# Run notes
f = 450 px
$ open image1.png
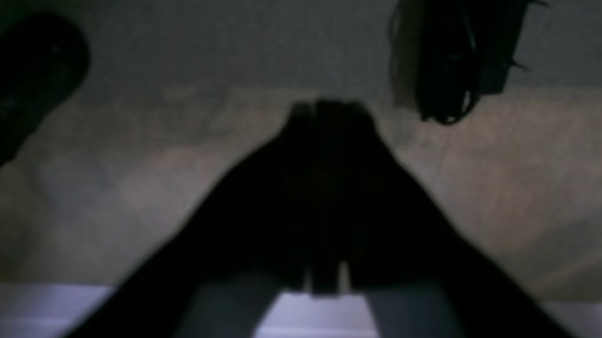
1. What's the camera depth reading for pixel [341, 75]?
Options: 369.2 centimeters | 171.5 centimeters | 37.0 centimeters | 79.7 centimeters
79.7 centimeters
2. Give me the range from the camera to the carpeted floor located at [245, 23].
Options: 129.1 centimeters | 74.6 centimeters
74.6 centimeters
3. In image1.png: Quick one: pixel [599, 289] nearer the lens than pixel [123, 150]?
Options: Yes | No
No
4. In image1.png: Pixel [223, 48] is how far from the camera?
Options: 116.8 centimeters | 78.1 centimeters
78.1 centimeters
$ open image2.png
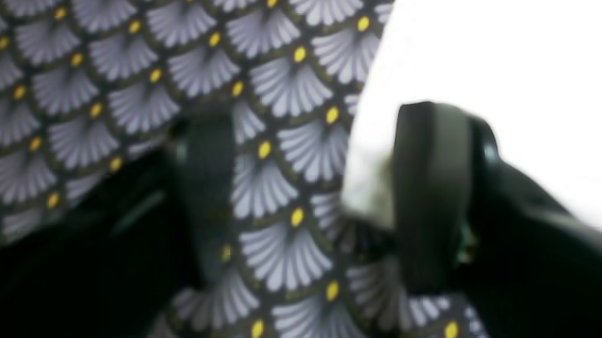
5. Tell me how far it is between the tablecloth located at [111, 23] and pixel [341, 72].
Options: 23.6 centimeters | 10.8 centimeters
10.8 centimeters
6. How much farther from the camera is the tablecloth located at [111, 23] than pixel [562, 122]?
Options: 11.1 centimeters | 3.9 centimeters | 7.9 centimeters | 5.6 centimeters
5.6 centimeters
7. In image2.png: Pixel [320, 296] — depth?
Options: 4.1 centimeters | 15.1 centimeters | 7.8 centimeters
15.1 centimeters
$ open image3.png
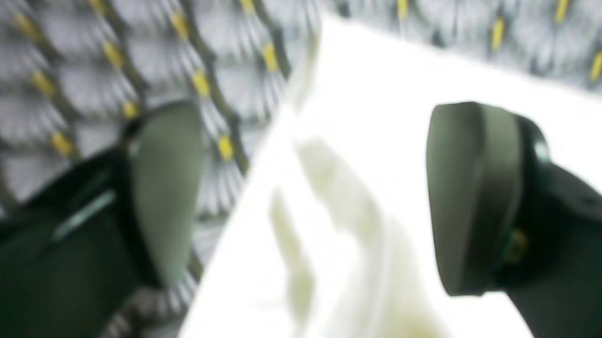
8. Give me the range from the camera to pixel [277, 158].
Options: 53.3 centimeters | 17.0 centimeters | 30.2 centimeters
17.0 centimeters
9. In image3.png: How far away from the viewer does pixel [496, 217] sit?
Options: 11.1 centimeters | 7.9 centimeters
7.9 centimeters
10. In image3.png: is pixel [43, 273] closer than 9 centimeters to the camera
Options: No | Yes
Yes
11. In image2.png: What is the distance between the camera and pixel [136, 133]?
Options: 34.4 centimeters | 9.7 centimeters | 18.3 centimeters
18.3 centimeters
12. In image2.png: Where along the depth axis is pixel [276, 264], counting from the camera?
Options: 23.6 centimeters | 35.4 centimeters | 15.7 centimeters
15.7 centimeters
